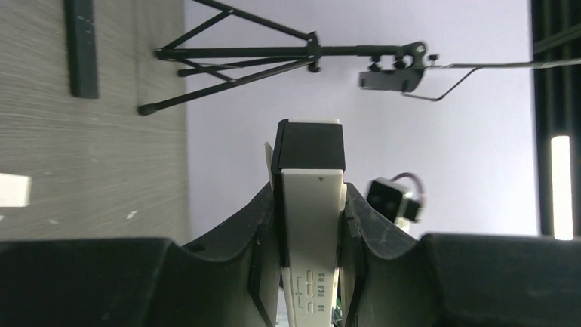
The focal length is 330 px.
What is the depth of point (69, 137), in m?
0.366
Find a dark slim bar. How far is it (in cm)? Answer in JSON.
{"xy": [79, 28], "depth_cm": 37.1}
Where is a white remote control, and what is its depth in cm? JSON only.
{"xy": [312, 192], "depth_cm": 10.4}
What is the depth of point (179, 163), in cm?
72.1
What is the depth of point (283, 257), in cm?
12.3
